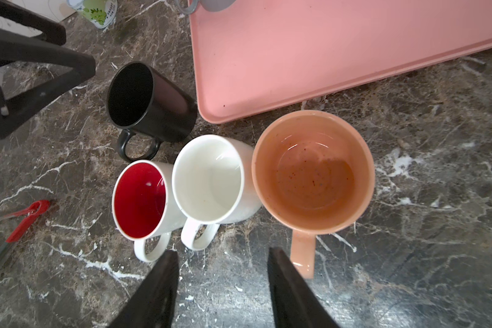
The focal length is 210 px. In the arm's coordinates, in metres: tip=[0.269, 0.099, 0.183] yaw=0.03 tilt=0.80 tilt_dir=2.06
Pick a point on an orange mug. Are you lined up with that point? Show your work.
Orange mug: at (312, 159)
Where the gripper would land if it went straight down: (280, 217)
Offset right in the image ≈ 0.042 m
Offset up in the image ≈ 0.062 m
Image right, in the arm's axes = (cos(yaw), sin(yaw)) = (cos(0.03), sin(0.03)) = (1.000, 0.030)
Image up, in the arm's axes = (-sin(yaw), cos(yaw)) = (-0.030, 1.000)
Move = offset right × image right + offset up × image up = 0.042 × (1.000, 0.030) + 0.062 × (-0.030, 1.000) = (0.040, 0.063) m
Target = tip + move = (0.269, 0.099) + (0.040, 0.063) = (0.309, 0.162) m
Length of the move = √(0.040² + 0.063²) = 0.075 m
Lined up (within 0.02 m)? 0.075 ≥ 0.02, so no
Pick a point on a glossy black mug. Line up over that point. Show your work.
Glossy black mug: at (150, 108)
Where the gripper would land if it went straight down: (280, 217)
Offset right in the image ≈ -0.123 m
Offset up in the image ≈ 0.117 m
Image right, in the arm's axes = (cos(yaw), sin(yaw)) = (cos(0.03), sin(0.03)) = (1.000, 0.030)
Image up, in the arm's axes = (-sin(yaw), cos(yaw)) = (-0.030, 1.000)
Move = offset right × image right + offset up × image up = -0.123 × (1.000, 0.030) + 0.117 × (-0.030, 1.000) = (-0.127, 0.113) m
Target = tip + move = (0.269, 0.099) + (-0.127, 0.113) = (0.142, 0.212) m
Length of the move = √((-0.127)² + 0.113²) = 0.170 m
Lined up before the move (within 0.02 m)? 0.170 ≥ 0.02, so no
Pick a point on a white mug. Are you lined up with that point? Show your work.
White mug: at (200, 183)
Where the gripper would land if it went straight down: (280, 217)
Offset right in the image ≈ -0.094 m
Offset up in the image ≈ 0.039 m
Image right, in the arm's axes = (cos(yaw), sin(yaw)) = (cos(0.03), sin(0.03)) = (1.000, 0.030)
Image up, in the arm's axes = (-sin(yaw), cos(yaw)) = (-0.030, 1.000)
Move = offset right × image right + offset up × image up = -0.094 × (1.000, 0.030) + 0.039 × (-0.030, 1.000) = (-0.095, 0.036) m
Target = tip + move = (0.269, 0.099) + (-0.095, 0.036) = (0.174, 0.135) m
Length of the move = √((-0.095)² + 0.036²) = 0.102 m
Lined up (within 0.02 m)? 0.102 ≥ 0.02, so no
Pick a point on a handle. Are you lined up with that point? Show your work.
Handle: at (128, 133)
Where the gripper would land if it went straight down: (280, 217)
Offset right in the image ≈ -0.173 m
Offset up in the image ≈ 0.097 m
Image right, in the arm's axes = (cos(yaw), sin(yaw)) = (cos(0.03), sin(0.03)) = (1.000, 0.030)
Image up, in the arm's axes = (-sin(yaw), cos(yaw)) = (-0.030, 1.000)
Move = offset right × image right + offset up × image up = -0.173 × (1.000, 0.030) + 0.097 × (-0.030, 1.000) = (-0.176, 0.092) m
Target = tip + move = (0.269, 0.099) + (-0.176, 0.092) = (0.093, 0.191) m
Length of the move = √((-0.176)² + 0.092²) = 0.199 m
Lined up (within 0.02 m)? 0.199 ≥ 0.02, so no
